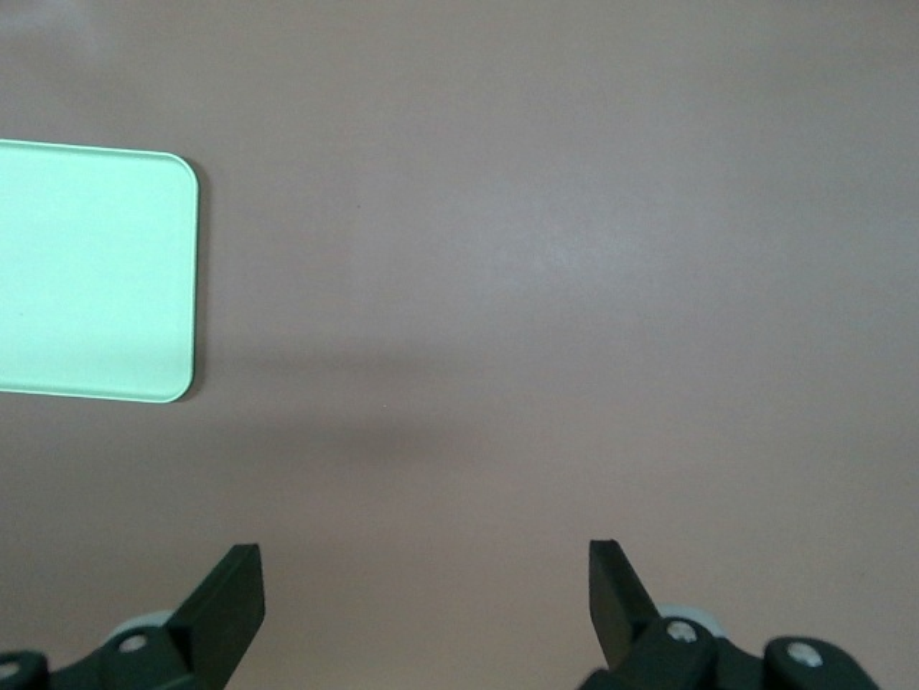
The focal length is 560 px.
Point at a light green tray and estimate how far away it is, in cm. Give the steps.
Position in the image: (96, 222)
Edge pixels: (94, 397), (99, 149)
Size in the image = √((99 - 94)² + (397 - 149)²) = 248 px
Actual size ≈ 26.7 cm
Depth = focal length · actual size / size in the image = 560 · 26.7 / 248 = 60.3 cm
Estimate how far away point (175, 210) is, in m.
0.587
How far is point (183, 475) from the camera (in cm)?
62.2
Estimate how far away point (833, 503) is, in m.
0.621
